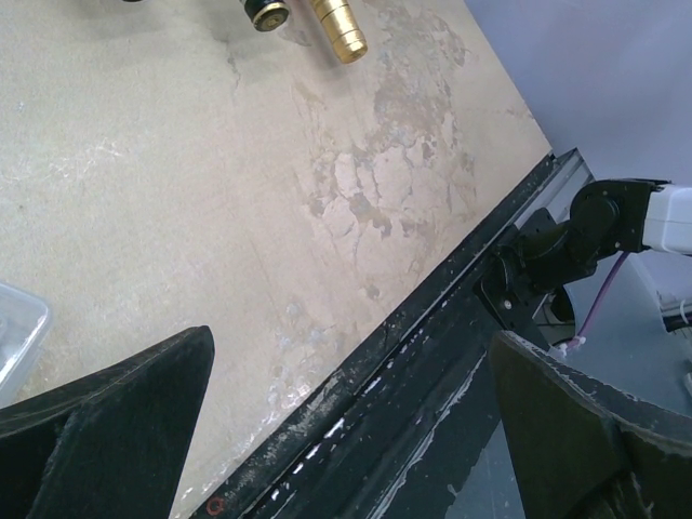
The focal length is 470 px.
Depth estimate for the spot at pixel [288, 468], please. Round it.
Somewhere near 29 centimetres.
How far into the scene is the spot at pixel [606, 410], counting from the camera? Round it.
8 centimetres from the camera.
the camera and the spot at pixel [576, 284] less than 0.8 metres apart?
Yes.
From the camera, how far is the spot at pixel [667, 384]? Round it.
Close to 62 centimetres.
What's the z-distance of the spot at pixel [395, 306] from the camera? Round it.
Around 39 centimetres.
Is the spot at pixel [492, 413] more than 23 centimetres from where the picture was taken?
Yes.
